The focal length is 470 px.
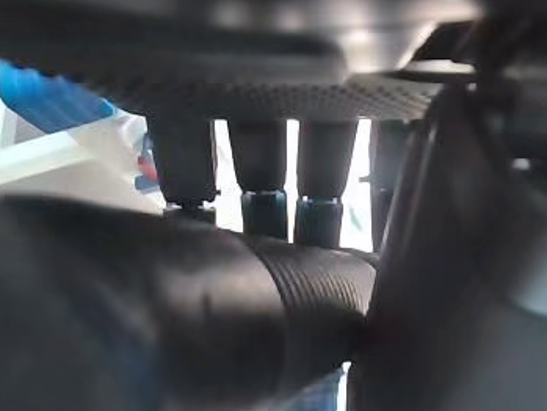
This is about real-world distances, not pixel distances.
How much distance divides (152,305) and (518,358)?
0.047 m

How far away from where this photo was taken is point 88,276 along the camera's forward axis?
0.158 feet

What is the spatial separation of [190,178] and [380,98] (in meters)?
0.065

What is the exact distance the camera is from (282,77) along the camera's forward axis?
65 millimetres

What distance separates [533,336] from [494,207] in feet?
0.058

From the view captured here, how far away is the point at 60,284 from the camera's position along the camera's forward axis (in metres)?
0.047

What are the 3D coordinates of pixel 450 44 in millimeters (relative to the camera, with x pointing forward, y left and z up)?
(69, -25, 22)

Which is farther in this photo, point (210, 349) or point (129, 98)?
point (129, 98)

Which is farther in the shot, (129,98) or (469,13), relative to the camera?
(129,98)

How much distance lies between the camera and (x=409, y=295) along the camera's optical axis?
0.224 ft

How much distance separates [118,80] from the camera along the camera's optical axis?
0.068m

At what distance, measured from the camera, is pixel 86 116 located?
58.2 cm

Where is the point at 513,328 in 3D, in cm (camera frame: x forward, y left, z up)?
(5.7, -3.0, -1.5)

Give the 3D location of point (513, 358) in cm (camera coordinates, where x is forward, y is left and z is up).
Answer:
(5.9, -3.2, -2.0)

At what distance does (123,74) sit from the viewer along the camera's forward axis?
6.5 centimetres

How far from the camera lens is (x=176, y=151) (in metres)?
0.136

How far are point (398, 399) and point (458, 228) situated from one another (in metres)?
0.033

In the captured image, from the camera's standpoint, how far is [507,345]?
0.059 meters
